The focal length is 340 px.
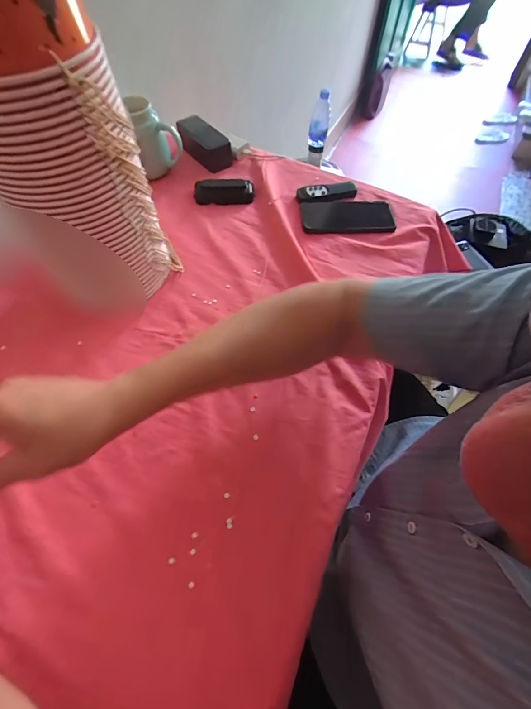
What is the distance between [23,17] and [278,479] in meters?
0.455

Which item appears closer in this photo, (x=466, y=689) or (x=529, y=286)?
(x=466, y=689)

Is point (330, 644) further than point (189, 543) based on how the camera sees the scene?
Yes

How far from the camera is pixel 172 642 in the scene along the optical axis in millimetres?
309

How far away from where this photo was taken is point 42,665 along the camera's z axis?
292 millimetres

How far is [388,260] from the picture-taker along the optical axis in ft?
1.865

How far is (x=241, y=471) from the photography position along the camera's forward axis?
15.38 inches

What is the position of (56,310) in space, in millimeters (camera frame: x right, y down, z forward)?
(-296, -62, 486)

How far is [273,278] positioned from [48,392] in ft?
1.189

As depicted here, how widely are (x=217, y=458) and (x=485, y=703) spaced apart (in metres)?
0.282

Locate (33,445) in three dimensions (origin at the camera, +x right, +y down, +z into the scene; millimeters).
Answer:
(-178, 70, 262)

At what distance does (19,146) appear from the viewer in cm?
31.2

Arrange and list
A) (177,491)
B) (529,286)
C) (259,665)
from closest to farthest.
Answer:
(529,286) → (259,665) → (177,491)

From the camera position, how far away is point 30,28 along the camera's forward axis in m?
0.257

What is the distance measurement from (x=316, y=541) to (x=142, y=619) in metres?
0.180

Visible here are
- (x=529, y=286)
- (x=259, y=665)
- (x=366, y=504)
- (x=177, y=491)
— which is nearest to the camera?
(x=529, y=286)

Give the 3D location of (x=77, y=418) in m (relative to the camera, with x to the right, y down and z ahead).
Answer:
(-0.152, 0.052, 0.276)

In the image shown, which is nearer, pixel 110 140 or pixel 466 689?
pixel 466 689

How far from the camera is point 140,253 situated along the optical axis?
0.457 meters

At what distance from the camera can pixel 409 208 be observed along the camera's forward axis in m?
0.647

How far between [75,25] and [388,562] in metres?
0.568

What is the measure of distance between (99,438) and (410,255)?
53.8 centimetres

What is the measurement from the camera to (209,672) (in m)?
0.301
